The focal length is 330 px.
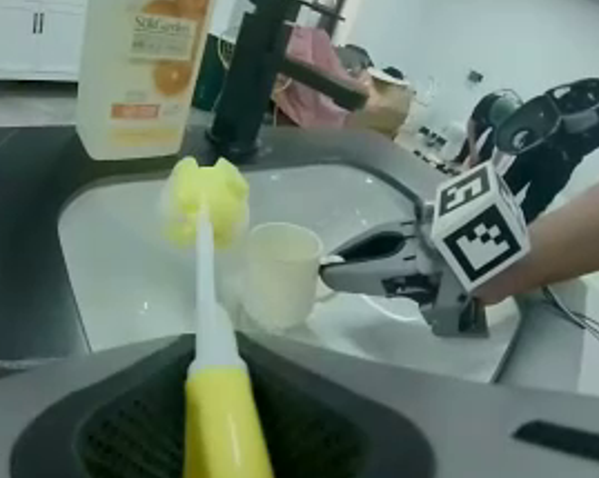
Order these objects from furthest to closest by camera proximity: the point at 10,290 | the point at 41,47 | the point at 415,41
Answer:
1. the point at 415,41
2. the point at 41,47
3. the point at 10,290

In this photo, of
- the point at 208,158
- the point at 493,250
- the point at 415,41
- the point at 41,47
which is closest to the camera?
the point at 493,250

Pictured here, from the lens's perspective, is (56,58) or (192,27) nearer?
(192,27)

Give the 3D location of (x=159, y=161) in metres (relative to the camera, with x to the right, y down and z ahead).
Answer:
(-0.133, -0.073, 0.295)

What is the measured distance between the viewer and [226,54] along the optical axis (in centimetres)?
190.6

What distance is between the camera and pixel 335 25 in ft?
12.05

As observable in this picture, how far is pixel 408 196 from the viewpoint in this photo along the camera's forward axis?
0.50 metres

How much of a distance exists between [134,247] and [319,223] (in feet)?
0.71

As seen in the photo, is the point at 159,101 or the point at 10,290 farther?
the point at 159,101

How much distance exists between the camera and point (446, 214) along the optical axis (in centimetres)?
28.8

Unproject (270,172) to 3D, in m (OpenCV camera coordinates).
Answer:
(-0.033, -0.079, 0.393)

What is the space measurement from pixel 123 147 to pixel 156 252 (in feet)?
0.33

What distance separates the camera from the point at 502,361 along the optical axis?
0.28 metres

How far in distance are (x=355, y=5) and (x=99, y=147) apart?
4245 millimetres

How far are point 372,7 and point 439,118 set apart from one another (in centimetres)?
186.4

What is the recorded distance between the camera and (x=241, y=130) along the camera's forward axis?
35.6 cm

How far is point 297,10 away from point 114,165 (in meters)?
0.23

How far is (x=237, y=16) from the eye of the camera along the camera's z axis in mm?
2669

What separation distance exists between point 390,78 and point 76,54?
8.599 ft

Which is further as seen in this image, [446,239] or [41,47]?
[41,47]

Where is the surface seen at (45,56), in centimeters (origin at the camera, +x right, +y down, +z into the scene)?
(-146.8, -106.0, 140.7)

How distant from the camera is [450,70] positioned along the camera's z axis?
14.337ft

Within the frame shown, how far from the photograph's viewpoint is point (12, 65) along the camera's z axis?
1295 millimetres
